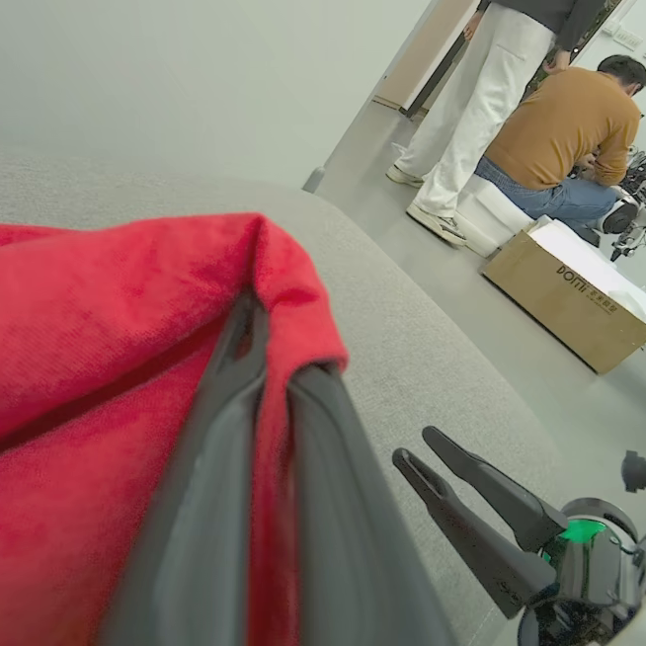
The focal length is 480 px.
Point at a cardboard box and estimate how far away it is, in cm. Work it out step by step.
Location: (567, 294)
Edges: (511, 238), (639, 348)
Size in pixels = √((639 - 511)² + (348 - 238)²) = 169 px
Actual size ≈ 59.2 cm
Depth = focal length · actual size / size in pixels = 480 · 59.2 / 169 = 168.1 cm
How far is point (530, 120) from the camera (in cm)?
210.5
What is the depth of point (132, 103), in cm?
81.0
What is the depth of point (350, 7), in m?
0.931
